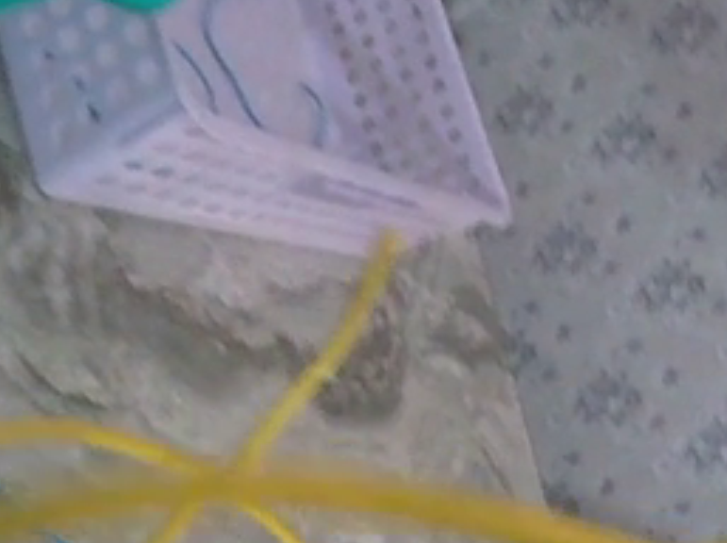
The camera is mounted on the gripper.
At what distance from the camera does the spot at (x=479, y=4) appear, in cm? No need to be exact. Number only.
90

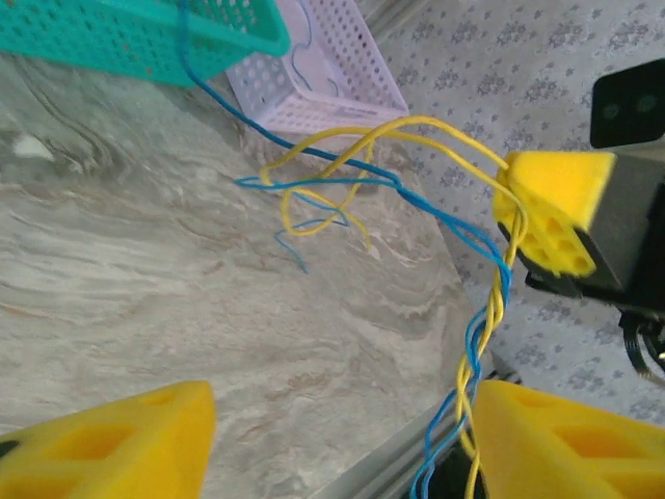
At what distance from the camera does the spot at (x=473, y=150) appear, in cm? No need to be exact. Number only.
75

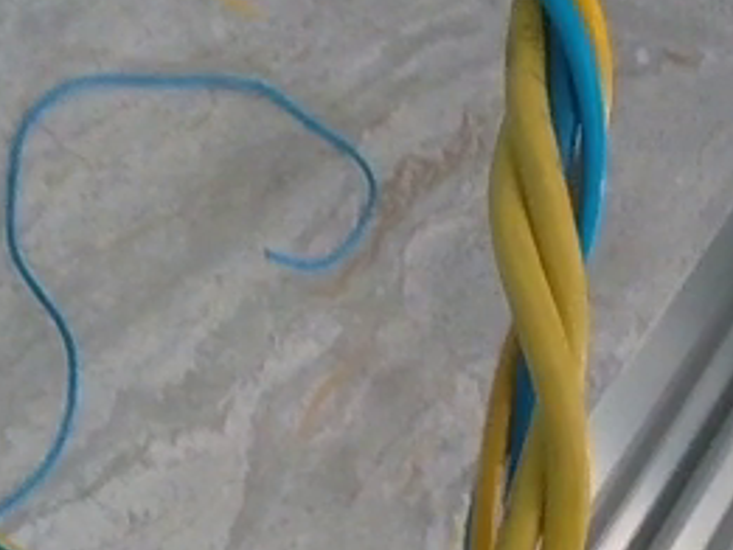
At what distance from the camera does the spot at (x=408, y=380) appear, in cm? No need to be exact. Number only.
30

